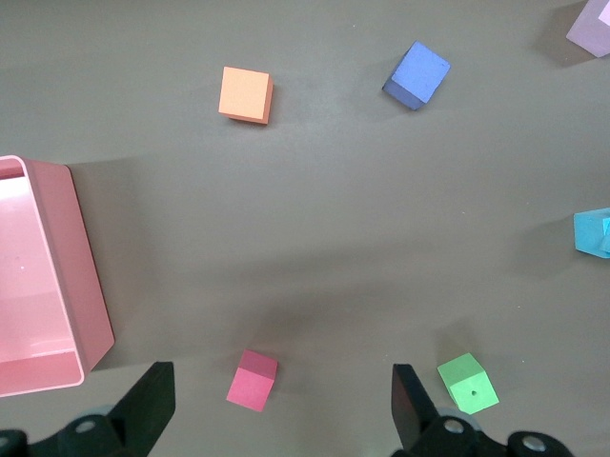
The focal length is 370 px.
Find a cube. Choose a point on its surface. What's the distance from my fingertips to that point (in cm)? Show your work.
Where the fingertips would meet: pixel (284, 372), depth ~ 16.4 cm
Cube: pixel (246, 89), depth ~ 48.5 cm
Ahead = object depth - fingertip depth = 48.5 - 16.4 = 32.1 cm
Right of the fingertips ~ -7.1 cm
Down from the fingertips ~ -25.0 cm
Straight-line distance = sqrt(ahead**2 + right**2 + down**2) = sqrt(32.1**2 + (-7.1)**2 + (-25.0)**2) = 41.3 cm
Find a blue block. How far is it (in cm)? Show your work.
Location: (592, 224)
Edges: (591, 210), (591, 253)
Apparent size = 253 - 210 = 43 px
Actual size ~ 6.4 cm
Depth = focal length * actual size / apparent size = 370 * 6.4 / 43 = 55.1 cm
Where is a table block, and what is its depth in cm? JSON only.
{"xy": [589, 32], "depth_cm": 50.7}
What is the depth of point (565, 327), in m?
0.606
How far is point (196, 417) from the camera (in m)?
0.635
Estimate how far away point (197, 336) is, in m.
0.612
